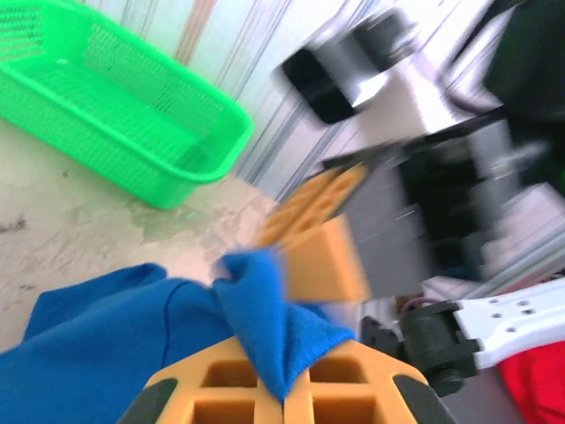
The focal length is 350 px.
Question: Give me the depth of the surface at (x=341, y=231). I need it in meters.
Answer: It's 0.130 m away.

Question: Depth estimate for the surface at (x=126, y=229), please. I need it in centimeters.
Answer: The surface at (x=126, y=229) sits about 42.2 cm away.

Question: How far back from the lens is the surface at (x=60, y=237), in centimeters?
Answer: Estimated at 36.9 cm.

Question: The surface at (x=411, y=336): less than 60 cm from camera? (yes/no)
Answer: yes

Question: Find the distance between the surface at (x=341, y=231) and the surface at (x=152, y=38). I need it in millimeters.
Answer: I get 621 mm.

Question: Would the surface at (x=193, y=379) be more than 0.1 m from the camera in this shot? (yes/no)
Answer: no

